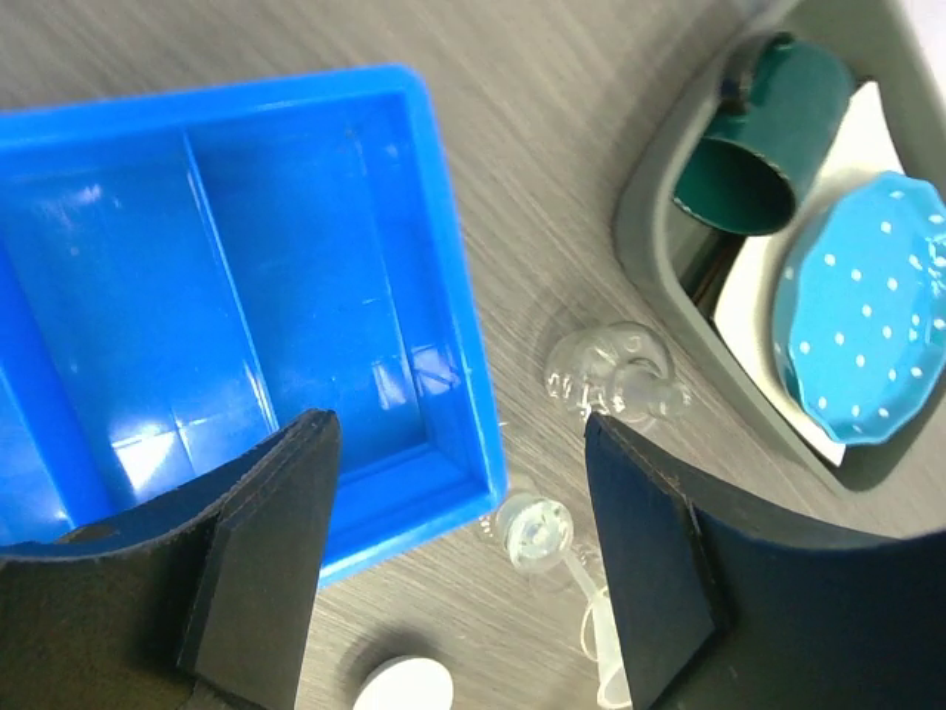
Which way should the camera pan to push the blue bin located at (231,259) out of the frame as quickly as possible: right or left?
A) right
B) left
A
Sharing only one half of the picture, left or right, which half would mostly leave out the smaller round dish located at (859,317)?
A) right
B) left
B
